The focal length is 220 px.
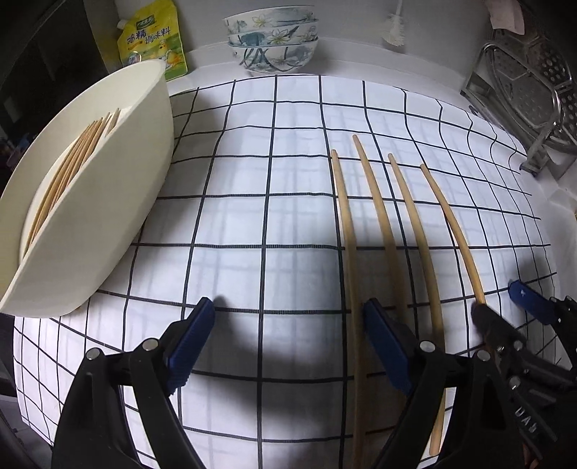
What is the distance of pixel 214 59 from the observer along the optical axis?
270mm

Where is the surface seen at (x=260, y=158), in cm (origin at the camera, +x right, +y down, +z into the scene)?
(-2.2, -6.6, 16.5)

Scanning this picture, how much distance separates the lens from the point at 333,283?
12.5cm

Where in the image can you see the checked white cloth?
(252, 217)

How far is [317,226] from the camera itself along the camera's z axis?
0.139 m

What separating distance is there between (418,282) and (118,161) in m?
0.189

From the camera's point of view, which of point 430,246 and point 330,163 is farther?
point 330,163

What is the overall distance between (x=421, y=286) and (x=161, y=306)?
165 millimetres

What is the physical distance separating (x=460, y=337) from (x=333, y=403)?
0.096 meters

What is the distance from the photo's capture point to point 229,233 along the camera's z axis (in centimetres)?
13.8

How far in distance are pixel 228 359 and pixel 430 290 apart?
13.0 cm

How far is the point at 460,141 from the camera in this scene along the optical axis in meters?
0.184

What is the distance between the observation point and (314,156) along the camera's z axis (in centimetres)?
16.6

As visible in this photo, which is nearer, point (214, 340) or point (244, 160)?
point (214, 340)

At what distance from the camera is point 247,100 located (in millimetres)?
190

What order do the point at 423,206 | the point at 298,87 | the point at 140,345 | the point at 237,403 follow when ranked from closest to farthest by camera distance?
the point at 140,345 → the point at 237,403 → the point at 423,206 → the point at 298,87

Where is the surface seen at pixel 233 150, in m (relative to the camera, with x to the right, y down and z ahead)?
(-0.045, -0.076, 0.168)

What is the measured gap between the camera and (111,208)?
0.305 ft
